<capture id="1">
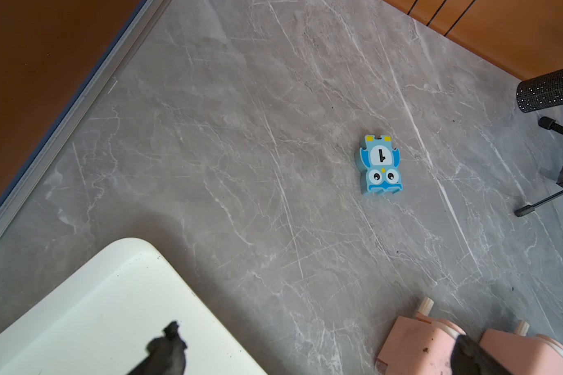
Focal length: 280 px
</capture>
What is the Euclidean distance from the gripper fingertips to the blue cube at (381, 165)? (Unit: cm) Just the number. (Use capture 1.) 27.0
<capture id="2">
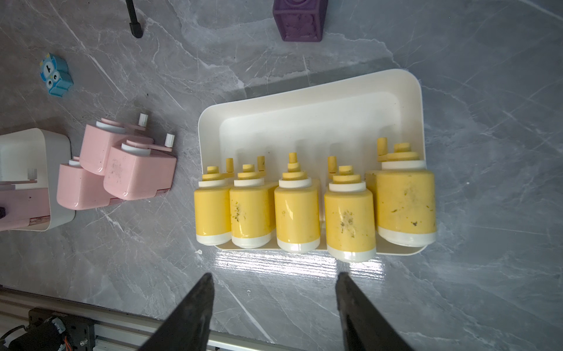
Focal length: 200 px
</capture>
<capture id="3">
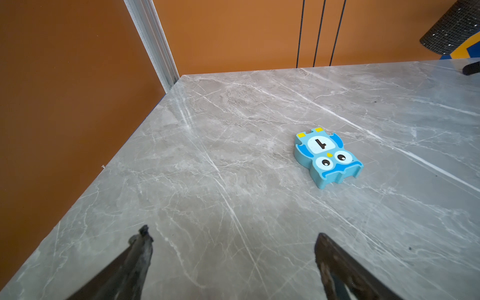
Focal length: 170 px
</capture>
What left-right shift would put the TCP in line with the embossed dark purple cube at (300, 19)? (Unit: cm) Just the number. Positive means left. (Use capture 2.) -2.7
